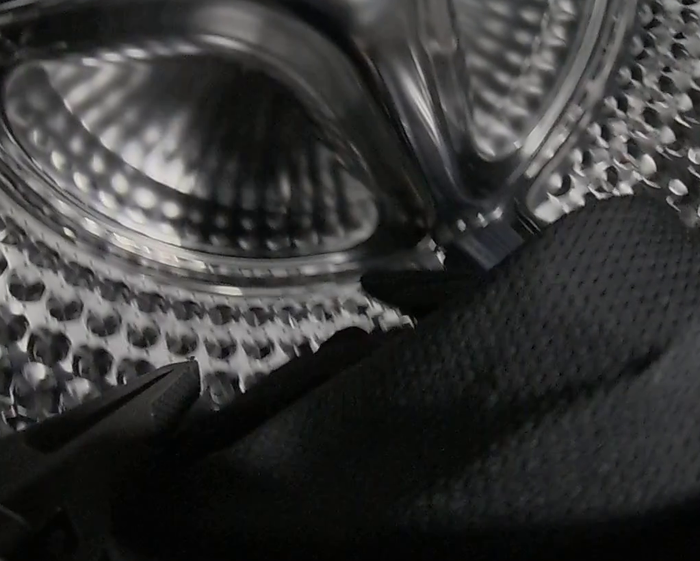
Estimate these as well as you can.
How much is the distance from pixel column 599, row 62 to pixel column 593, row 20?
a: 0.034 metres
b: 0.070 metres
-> a: 0.034 metres
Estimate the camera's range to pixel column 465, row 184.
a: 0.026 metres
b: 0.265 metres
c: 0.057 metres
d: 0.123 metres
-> b: 0.265 metres
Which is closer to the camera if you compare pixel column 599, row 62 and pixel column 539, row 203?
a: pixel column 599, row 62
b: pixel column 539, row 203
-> a: pixel column 599, row 62
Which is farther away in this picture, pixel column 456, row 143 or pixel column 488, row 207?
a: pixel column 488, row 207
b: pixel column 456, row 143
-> a: pixel column 488, row 207
